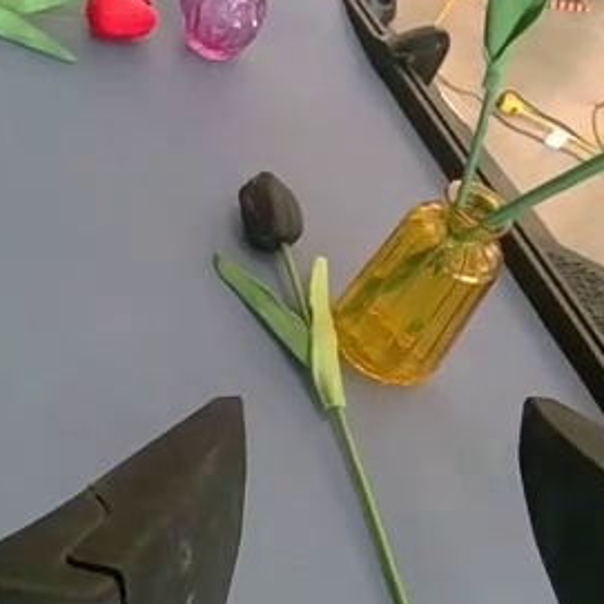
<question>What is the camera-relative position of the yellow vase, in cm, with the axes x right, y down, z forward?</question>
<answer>(4.4, -0.1, 37.3)</answer>
